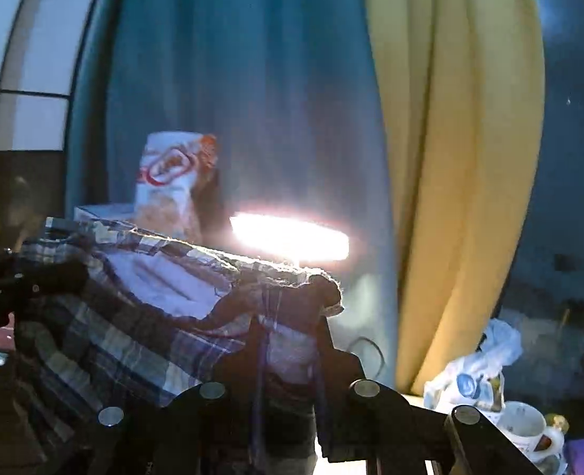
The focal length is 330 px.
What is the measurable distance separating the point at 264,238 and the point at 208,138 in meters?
0.291

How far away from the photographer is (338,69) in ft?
1.281

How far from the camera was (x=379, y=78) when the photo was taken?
1.267 ft

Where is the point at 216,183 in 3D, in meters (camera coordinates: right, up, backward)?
(-0.146, 0.105, -0.620)

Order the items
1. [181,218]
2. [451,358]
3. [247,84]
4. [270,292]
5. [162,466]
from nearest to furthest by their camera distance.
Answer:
[162,466]
[270,292]
[451,358]
[247,84]
[181,218]

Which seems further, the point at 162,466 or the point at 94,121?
the point at 94,121

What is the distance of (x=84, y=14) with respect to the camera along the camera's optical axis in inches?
20.82

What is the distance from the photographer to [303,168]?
0.470 meters

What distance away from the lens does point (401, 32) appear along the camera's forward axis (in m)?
0.360

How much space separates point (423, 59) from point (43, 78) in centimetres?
74.0

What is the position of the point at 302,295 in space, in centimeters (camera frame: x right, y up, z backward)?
(0.4, -2.2, -12.3)

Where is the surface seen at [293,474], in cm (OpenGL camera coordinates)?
(0.1, -7.7, -8.7)

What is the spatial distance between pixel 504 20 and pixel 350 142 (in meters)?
0.270

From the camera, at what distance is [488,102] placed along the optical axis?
31.5 centimetres

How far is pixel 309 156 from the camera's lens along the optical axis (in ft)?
1.507

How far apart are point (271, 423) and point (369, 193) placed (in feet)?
1.144

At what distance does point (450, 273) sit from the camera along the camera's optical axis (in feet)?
1.366

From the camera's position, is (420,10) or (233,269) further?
(420,10)

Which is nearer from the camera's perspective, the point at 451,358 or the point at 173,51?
the point at 451,358

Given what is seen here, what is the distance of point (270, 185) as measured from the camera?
0.509 m

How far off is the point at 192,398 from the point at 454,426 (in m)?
0.065

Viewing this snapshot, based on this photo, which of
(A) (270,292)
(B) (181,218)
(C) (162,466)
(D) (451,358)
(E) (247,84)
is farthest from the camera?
(B) (181,218)

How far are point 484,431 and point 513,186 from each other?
368mm
